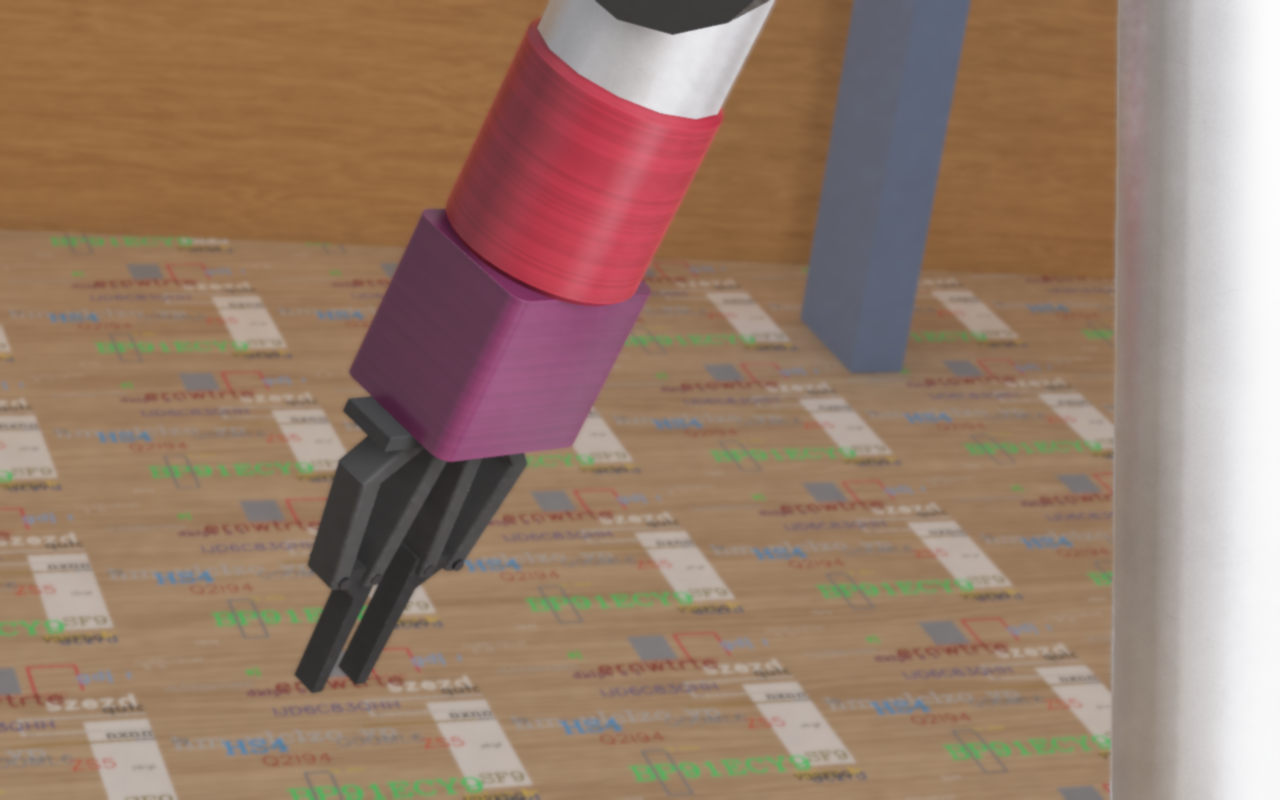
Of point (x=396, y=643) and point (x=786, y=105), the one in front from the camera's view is point (x=396, y=643).
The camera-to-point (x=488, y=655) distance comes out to 3.28 m.
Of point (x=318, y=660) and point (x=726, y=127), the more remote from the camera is point (x=726, y=127).
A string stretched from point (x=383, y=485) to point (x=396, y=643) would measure 2.27 m.
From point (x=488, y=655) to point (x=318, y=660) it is 2.24 m.
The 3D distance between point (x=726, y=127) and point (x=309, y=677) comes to 3.36 m.
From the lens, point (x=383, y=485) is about 1.02 m away.
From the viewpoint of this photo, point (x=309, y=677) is 1.05 m away.
